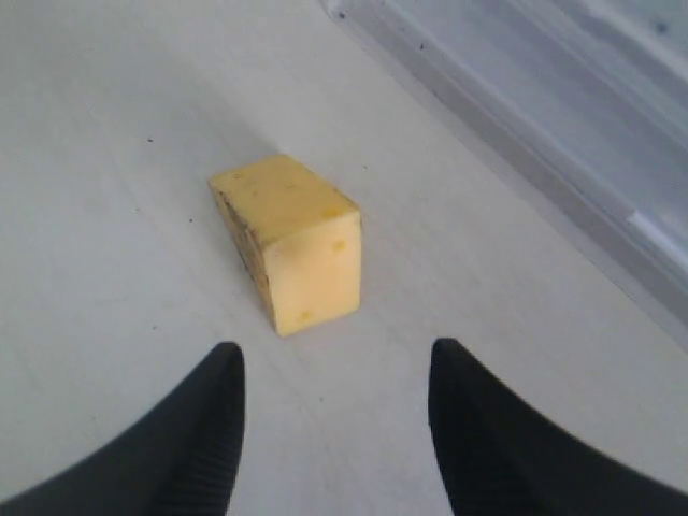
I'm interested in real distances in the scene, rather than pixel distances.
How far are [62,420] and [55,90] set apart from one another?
0.13 metres

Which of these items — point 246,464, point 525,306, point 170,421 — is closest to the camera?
point 170,421

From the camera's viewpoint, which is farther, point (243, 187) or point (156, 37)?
point (156, 37)

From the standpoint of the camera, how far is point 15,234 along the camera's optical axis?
0.620ft

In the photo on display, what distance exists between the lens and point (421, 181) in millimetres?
220

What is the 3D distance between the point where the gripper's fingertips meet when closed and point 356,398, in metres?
0.07

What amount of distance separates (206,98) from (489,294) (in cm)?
14.0

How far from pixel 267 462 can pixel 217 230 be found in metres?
0.08

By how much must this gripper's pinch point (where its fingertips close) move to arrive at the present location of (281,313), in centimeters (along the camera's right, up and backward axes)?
(-2.0, 0.6, -5.9)

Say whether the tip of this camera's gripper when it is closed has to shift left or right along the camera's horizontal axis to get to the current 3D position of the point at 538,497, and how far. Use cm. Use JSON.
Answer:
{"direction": "right", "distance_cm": 2.4}

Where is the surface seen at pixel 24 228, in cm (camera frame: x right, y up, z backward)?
(-11.3, 0.3, -19.0)

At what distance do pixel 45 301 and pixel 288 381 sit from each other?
8.7 centimetres

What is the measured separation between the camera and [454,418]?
4.09 inches

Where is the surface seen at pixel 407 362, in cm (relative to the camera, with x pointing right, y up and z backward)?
(2.4, -4.5, -18.9)

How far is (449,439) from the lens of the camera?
0.11 meters

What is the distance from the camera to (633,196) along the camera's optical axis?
0.631 feet

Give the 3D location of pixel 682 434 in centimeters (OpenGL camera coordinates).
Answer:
(12.1, -7.1, -19.0)

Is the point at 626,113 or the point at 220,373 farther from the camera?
the point at 626,113

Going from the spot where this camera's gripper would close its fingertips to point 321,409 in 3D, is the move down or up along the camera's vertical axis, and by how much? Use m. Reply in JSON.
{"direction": "down", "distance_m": 0.027}

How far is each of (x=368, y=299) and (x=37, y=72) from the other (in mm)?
162

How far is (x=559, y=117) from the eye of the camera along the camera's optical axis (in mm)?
201

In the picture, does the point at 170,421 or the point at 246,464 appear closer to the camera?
the point at 170,421

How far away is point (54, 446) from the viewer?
0.17 metres

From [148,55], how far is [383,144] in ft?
0.35

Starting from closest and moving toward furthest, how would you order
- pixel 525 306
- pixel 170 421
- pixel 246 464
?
1. pixel 170 421
2. pixel 246 464
3. pixel 525 306

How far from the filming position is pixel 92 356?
0.18 meters

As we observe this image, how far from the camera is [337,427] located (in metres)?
0.18
